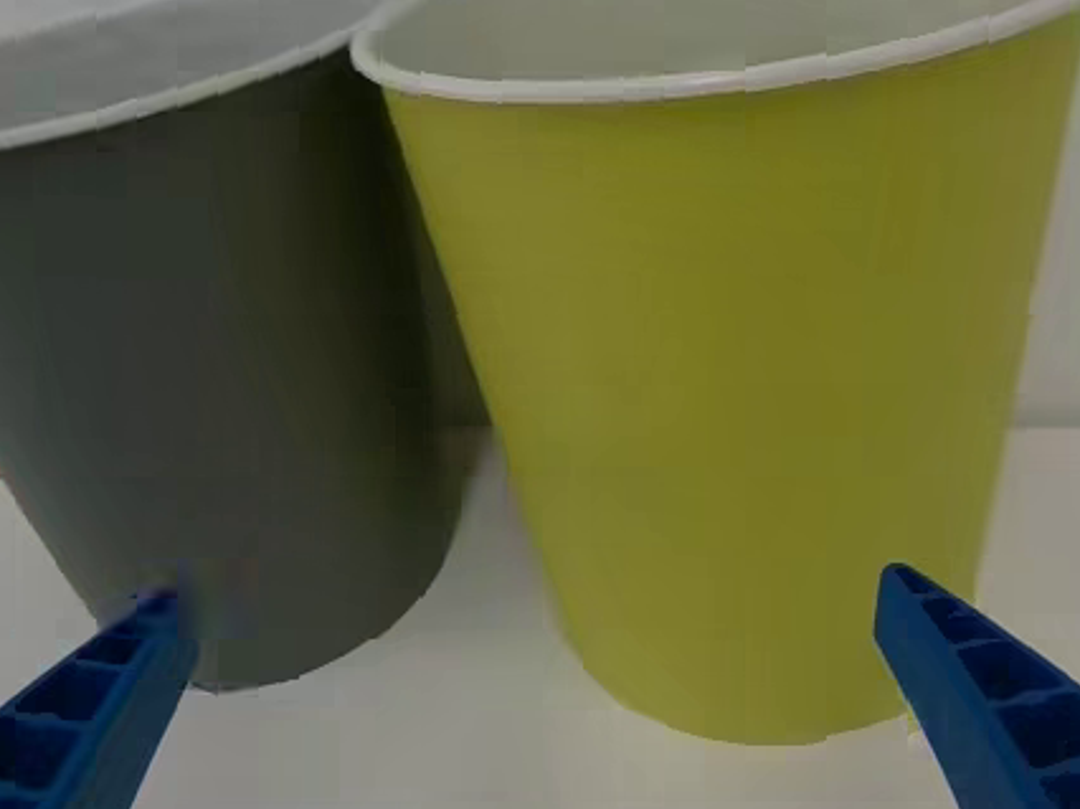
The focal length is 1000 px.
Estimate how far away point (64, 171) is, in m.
0.26
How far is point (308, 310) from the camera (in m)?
0.32
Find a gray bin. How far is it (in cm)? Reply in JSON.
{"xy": [199, 290], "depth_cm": 29.2}
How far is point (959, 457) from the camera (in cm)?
27.7
